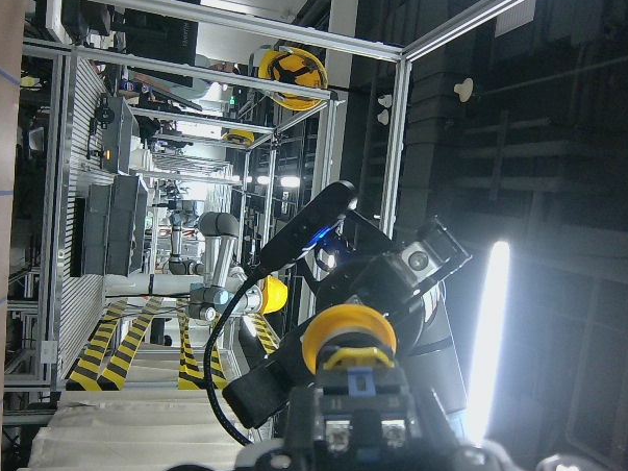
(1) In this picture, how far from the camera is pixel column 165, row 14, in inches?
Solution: 44.6 inches
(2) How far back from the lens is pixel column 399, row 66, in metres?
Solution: 1.360 metres
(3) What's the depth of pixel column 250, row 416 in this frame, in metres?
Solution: 0.249 metres
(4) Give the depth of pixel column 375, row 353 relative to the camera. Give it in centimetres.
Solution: 15.2 centimetres
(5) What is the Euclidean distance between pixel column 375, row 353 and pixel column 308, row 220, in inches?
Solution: 7.9 inches
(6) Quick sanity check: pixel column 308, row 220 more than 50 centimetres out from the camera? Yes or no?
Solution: No
